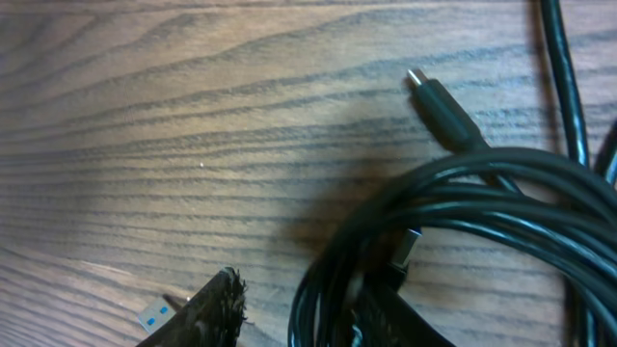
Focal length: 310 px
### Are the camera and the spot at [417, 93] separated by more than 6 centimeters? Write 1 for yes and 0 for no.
1

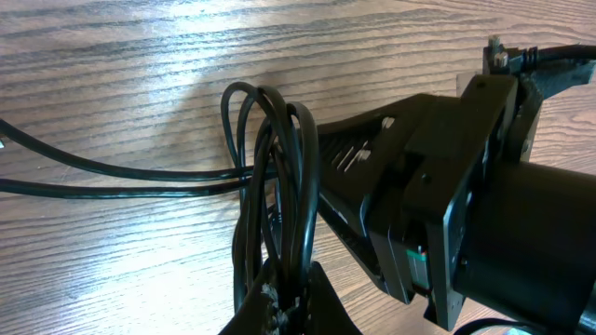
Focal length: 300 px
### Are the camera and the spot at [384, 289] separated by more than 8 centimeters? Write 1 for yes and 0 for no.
1

